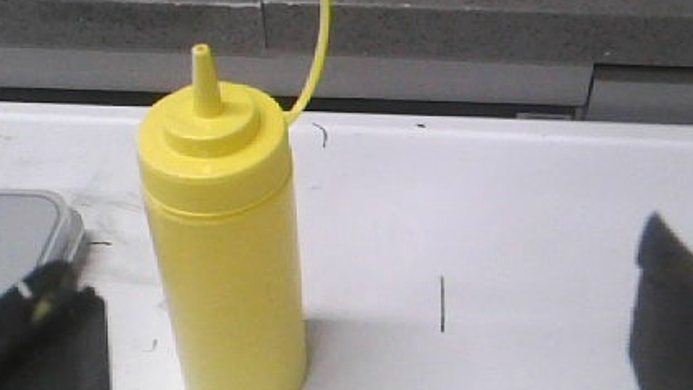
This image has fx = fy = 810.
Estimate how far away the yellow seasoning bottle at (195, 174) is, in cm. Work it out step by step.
Physical size ≈ 6.0 cm
Edges: (140, 169), (292, 183)
Apparent size = √((292 − 140)² + (183 − 169)²) = 153 px
Distance from the camera = focal length × physical size ÷ apparent size = 810 × 6.0 ÷ 153 = 31.8 cm
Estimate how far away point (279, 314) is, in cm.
36.4
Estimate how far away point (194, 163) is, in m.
0.30
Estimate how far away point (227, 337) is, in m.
0.36
